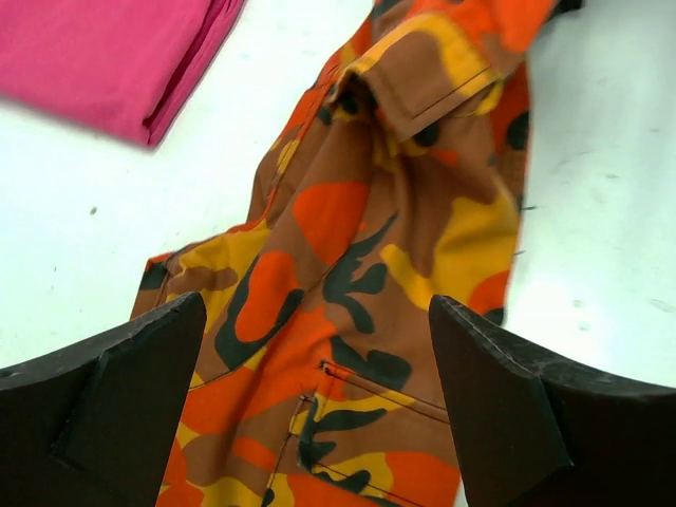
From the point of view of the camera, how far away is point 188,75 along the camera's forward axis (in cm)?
37.5

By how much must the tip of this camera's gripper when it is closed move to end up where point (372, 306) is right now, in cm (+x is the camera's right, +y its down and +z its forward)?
(3.2, 1.5, 11.5)

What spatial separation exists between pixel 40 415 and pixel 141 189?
32.0 cm

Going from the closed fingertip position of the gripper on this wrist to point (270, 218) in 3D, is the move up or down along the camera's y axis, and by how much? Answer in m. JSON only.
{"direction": "up", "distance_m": 0.043}

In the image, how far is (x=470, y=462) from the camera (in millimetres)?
107

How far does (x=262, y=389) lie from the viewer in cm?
26.4

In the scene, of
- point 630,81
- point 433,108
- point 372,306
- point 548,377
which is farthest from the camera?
point 630,81

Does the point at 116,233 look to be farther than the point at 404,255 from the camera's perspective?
Yes

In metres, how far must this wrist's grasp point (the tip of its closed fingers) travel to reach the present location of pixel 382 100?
0.115

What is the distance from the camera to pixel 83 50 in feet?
1.231

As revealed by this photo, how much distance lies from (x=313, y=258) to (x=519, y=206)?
0.497 ft

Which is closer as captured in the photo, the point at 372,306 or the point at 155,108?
the point at 372,306

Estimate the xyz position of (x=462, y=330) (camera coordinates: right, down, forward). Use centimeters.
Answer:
(3.6, 2.0, 11.2)

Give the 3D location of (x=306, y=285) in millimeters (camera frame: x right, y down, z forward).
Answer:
(-15, 18, 263)

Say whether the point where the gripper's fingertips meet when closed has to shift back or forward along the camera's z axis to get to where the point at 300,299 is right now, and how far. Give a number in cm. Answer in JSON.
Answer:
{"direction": "forward", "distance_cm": 11.1}

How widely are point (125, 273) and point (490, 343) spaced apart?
31.2 cm

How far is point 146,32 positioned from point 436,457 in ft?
1.370

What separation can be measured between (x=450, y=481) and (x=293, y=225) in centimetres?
17.6

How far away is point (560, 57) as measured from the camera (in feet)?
1.118

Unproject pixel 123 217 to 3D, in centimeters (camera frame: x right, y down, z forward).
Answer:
(-17.5, -3.4, 34.9)

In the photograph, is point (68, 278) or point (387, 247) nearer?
point (387, 247)

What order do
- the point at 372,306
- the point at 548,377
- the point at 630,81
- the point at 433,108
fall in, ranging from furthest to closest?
1. the point at 630,81
2. the point at 372,306
3. the point at 433,108
4. the point at 548,377

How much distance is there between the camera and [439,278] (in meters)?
0.267

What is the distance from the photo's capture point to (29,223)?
14.12 inches

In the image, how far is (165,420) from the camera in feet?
0.388

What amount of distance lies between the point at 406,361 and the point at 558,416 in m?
0.198

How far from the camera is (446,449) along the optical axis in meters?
0.242
